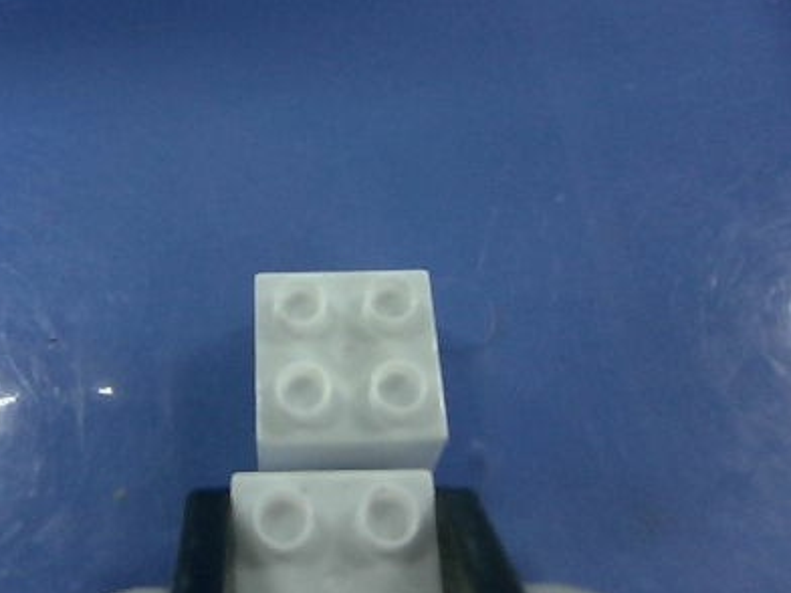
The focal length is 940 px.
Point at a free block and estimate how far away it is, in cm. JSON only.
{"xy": [346, 360], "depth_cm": 16.4}
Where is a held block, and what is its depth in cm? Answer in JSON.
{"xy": [337, 581], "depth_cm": 13.8}
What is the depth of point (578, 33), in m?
0.23
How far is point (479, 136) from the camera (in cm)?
21.3
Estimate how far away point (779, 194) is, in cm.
20.3
